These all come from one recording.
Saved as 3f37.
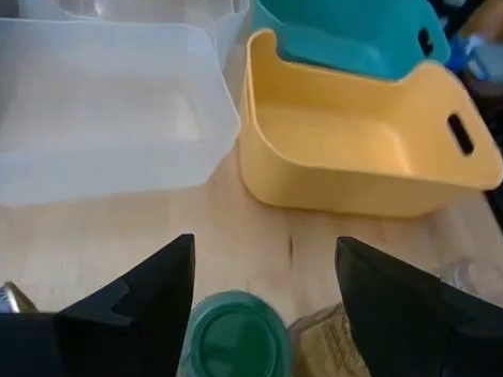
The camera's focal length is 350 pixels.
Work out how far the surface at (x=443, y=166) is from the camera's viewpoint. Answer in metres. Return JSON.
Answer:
{"value_m": 0.33}
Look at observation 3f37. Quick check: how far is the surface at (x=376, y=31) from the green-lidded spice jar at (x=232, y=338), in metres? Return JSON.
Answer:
{"value_m": 0.45}
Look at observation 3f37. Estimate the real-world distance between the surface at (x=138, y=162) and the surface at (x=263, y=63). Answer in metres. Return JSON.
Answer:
{"value_m": 0.15}
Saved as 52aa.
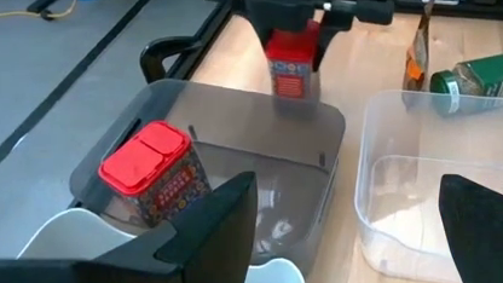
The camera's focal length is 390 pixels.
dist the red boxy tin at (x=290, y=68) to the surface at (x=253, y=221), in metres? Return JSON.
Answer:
{"value_m": 0.30}
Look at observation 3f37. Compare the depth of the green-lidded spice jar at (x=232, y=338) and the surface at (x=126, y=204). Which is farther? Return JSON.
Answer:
{"value": "surface at (x=126, y=204)"}
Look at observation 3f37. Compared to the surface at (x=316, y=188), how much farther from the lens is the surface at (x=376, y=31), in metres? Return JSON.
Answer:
{"value_m": 0.19}
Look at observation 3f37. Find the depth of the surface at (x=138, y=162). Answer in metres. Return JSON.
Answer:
{"value_m": 0.23}
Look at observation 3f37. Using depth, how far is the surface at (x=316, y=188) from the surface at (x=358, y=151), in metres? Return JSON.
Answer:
{"value_m": 0.12}
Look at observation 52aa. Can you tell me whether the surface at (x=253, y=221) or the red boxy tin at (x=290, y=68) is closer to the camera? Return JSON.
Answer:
{"value": "surface at (x=253, y=221)"}
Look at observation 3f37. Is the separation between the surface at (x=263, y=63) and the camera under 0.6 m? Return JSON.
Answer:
{"value": true}
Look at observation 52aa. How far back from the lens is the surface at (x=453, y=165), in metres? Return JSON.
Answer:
{"value_m": 0.36}
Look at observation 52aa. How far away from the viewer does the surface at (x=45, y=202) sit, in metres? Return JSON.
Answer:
{"value_m": 1.50}
